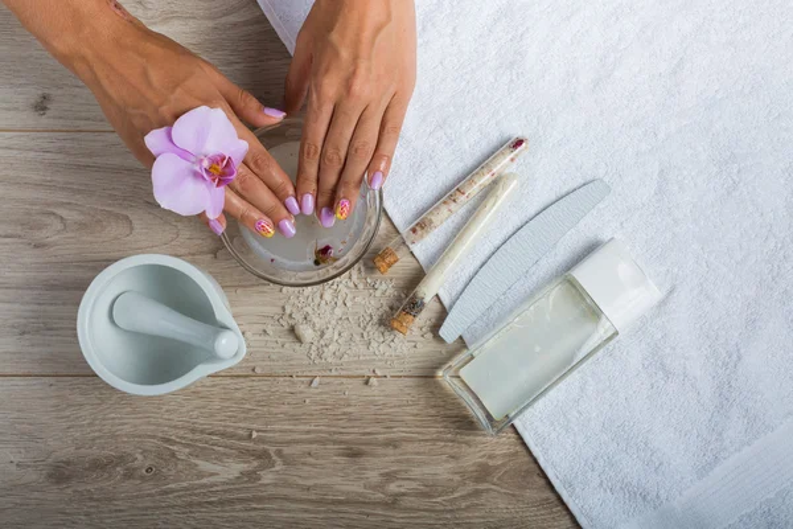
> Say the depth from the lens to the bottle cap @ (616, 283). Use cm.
80.5
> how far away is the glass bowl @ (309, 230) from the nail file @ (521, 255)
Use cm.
16.4
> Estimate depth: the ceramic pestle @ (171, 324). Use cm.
75.5
